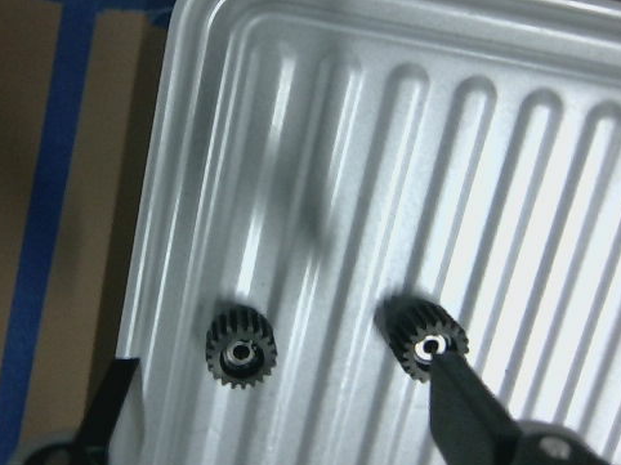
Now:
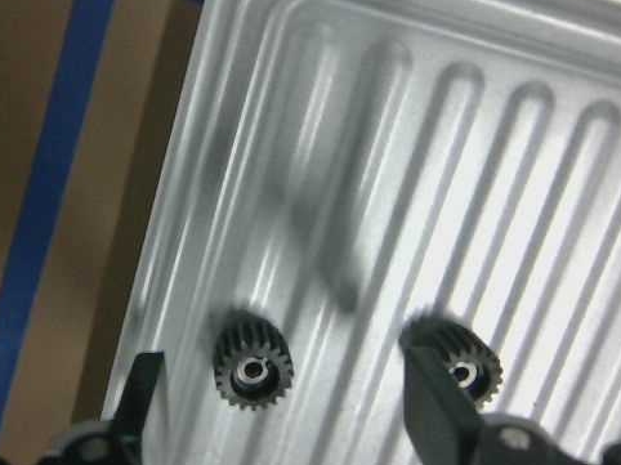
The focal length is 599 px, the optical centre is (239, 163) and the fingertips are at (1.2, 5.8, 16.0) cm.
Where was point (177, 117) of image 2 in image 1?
[154, 129]
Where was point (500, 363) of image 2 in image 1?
[466, 334]
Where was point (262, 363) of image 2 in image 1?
[248, 346]
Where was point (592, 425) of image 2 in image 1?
[563, 389]
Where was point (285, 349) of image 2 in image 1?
[268, 332]
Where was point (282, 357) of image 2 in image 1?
[265, 339]
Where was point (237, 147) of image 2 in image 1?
[212, 153]
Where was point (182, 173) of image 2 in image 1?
[163, 180]
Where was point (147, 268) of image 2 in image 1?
[139, 267]
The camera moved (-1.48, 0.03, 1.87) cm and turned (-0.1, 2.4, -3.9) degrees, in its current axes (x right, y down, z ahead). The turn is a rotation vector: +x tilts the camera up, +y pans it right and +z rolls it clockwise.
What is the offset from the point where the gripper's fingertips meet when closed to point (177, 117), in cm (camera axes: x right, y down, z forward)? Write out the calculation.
Match in image 1: (154, 129)
Lens distortion: small
With the camera's turn undone = (154, 129) rotated by (0.1, -2.4, 3.9) degrees = (131, 121)
Disparity in x = 131 − 177 = -46 px
Pixels from centre = 131 − 239 = -108 px
Depth = (focal length × move right − pixels from centre × move ahead) ÷ disparity = (599 × (-1.48) − (-108) × 1.87) ÷ (-46) = (-886.52 − (-201.96)) ÷ (-46) = -684.56 ÷ (-46) = 14.9 cm
Right of the camera = (x − centre x) × depth ÷ focal length = (177 − 239) × 14.9 ÷ 599 = -1.5 cm
Down from the camera = (y − centre y) × depth ÷ focal length = (117 − 163) × 14.9 ÷ 599 = -1.1 cm
From the fingertips = (right, down, depth) − fingertips = (-1.5, -1.1, 14.9) − (1.2, 5.8, 16.0) = (-2.7, -6.9, -1.1) cm
Between the fingers? no
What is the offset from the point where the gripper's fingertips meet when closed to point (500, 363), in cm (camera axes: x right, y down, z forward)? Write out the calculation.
Match in image 1: (466, 334)
Lens distortion: small
With the camera's turn undone = (466, 334) rotated by (0.1, -2.4, 3.9) degrees = (426, 344)
Disparity in x = 426 − 500 = -74 px
Pixels from centre = 426 − 239 = 187 px
Depth = (focal length × move right − pixels from centre × move ahead) ÷ disparity = (599 × (-1.48) − 187 × 1.87) ÷ (-74) = (-886.52 − 349.69) ÷ (-74) = -1236.21 ÷ (-74) = 16.7 cm
Right of the camera = (x − centre x) × depth ÷ focal length = (500 − 239) × 16.7 ÷ 599 = 7.3 cm
Down from the camera = (y − centre y) × depth ÷ focal length = (363 − 163) × 16.7 ÷ 599 = 5.6 cm
From the fingertips = (right, down, depth) − fingertips = (7.3, 5.6, 16.7) − (1.2, 5.8, 16.0) = (6.1, -0.2, 0.7) cm
Between the fingers? no
